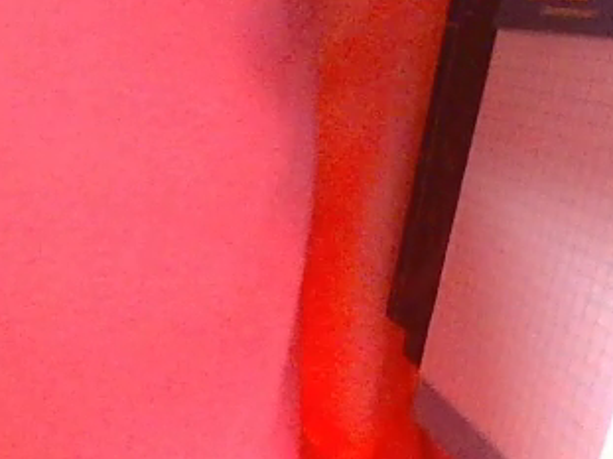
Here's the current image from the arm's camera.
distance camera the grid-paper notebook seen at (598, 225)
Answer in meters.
~0.182 m
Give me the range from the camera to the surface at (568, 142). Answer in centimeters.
~19.5 cm
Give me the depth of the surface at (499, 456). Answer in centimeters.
~20.9 cm
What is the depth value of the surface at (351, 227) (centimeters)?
~32.3 cm
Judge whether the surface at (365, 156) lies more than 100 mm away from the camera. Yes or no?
yes
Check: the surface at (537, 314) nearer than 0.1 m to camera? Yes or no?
no
